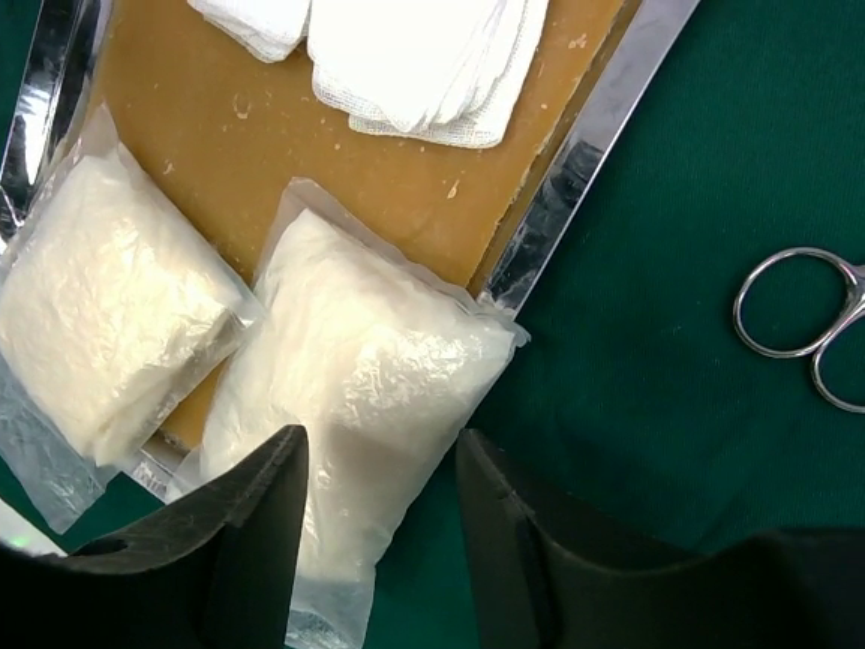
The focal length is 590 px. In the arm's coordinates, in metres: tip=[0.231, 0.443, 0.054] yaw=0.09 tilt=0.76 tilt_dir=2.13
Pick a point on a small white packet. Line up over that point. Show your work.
Small white packet: pixel (107, 311)
Going straight down, the gripper lands at: (384, 421)
Gap right in the picture: about -0.106 m
Gap up in the picture: about 0.023 m
Picture right, in the arm's axes = (cos(yaw), sin(yaw)) = (cos(0.09), sin(0.09)) = (0.996, 0.090)
Picture up, in the arm's axes = (-sin(yaw), cos(yaw)) = (-0.090, 0.996)
Move = gap right * picture right + gap up * picture up = -0.106 * (0.996, 0.090) + 0.023 * (-0.090, 0.996) = (-0.108, 0.013) m
New position = tip + move = (0.231, 0.443) + (-0.108, 0.013) = (0.123, 0.456) m
Distance to move = sqrt((-0.108)^2 + 0.013^2) = 0.109 m
Lined up to begin with (within 0.02 m)? 0.109 >= 0.02, so no
